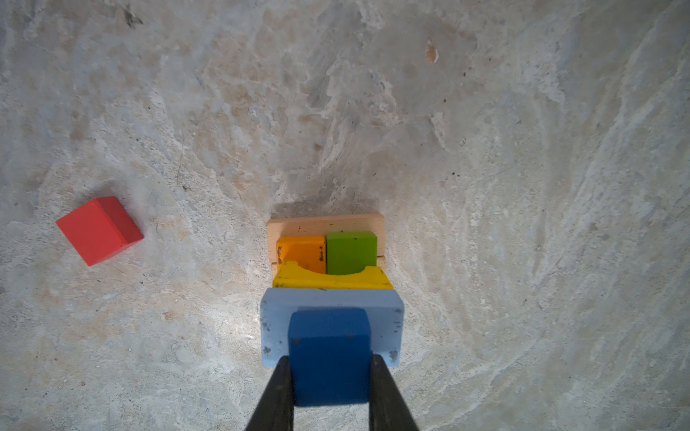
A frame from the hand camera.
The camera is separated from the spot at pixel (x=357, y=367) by 3.4in.
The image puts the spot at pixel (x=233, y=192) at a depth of 6.3in.
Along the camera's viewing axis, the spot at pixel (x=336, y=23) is 5.6in out.
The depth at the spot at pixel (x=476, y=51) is 5.9in.
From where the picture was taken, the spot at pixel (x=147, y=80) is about 5.7in away.
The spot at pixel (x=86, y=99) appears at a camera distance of 5.7in.
